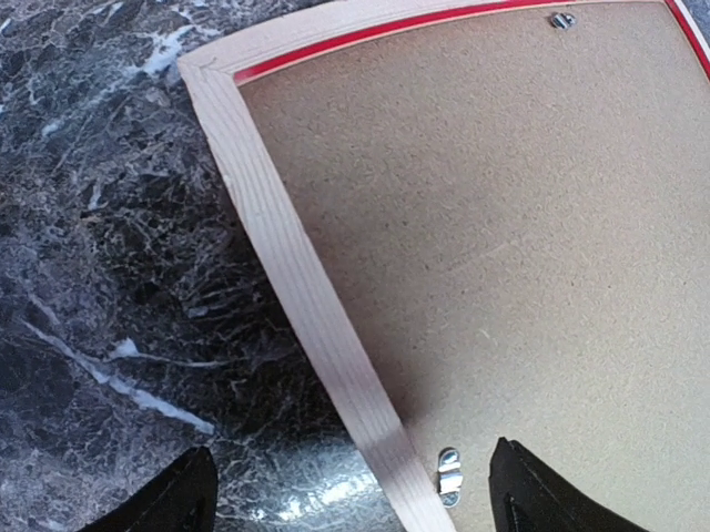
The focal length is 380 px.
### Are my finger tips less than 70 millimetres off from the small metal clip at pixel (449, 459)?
Yes.

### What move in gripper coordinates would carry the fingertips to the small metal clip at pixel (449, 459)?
35 millimetres right / 26 millimetres down / 21 millimetres forward.

